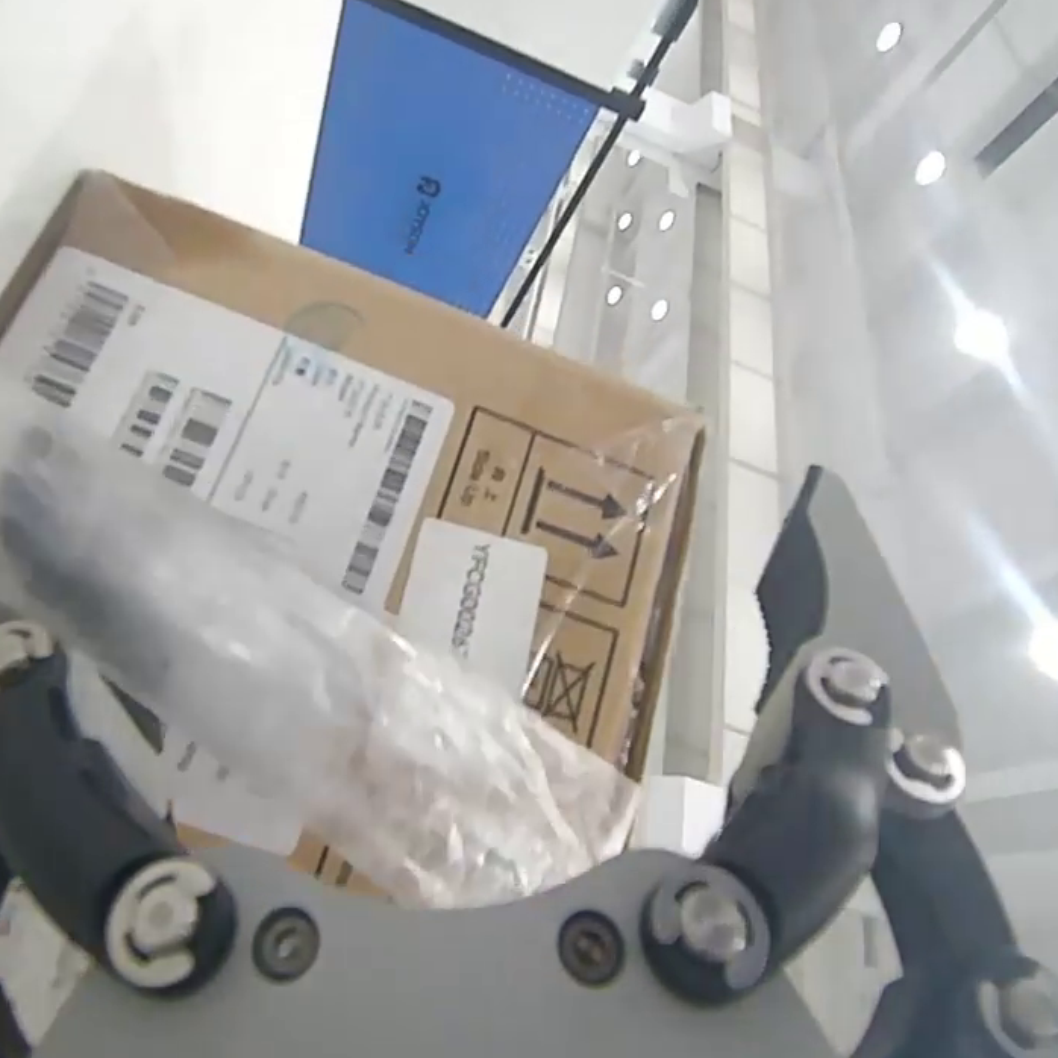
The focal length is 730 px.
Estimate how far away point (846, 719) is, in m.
0.08
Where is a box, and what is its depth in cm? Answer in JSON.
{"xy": [470, 482], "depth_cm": 16.5}
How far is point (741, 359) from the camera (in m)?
5.98
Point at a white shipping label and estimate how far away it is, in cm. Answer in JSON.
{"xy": [470, 604], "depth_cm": 15.7}
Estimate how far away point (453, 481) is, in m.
0.16
